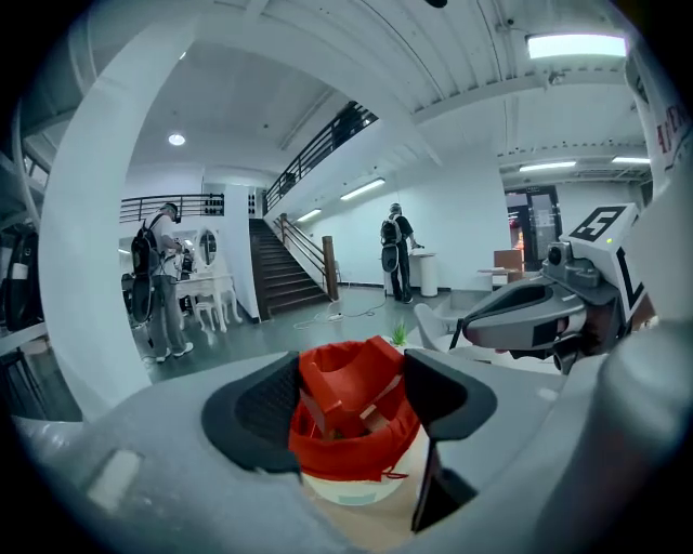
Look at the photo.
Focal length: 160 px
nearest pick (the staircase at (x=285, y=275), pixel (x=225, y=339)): pixel (x=225, y=339)
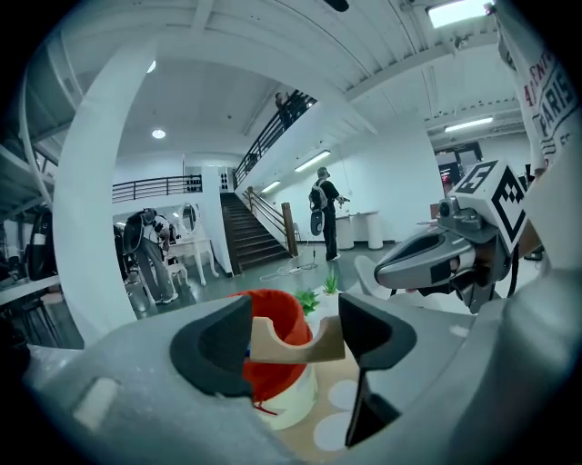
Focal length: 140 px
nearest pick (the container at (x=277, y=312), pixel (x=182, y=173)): container at (x=277, y=312)
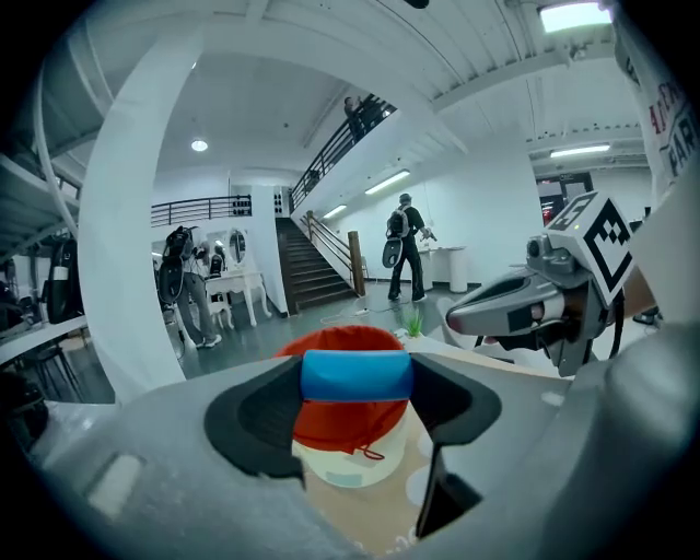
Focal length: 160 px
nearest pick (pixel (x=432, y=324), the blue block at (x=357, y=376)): blue block at (x=357, y=376)
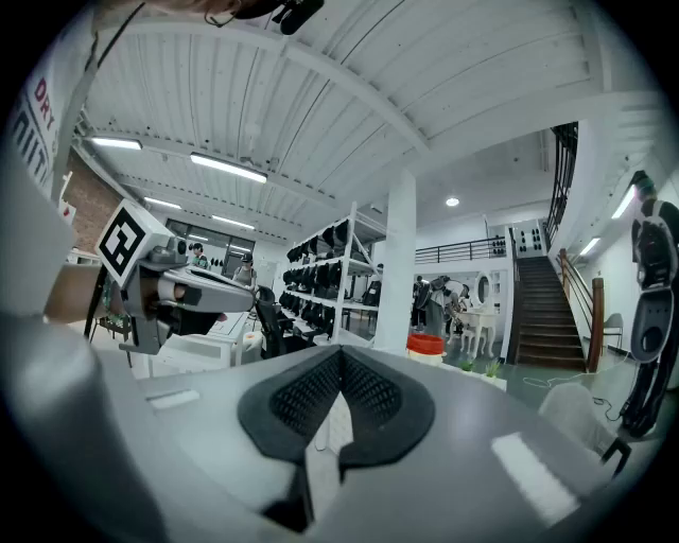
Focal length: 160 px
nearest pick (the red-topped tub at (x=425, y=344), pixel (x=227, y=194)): red-topped tub at (x=425, y=344)
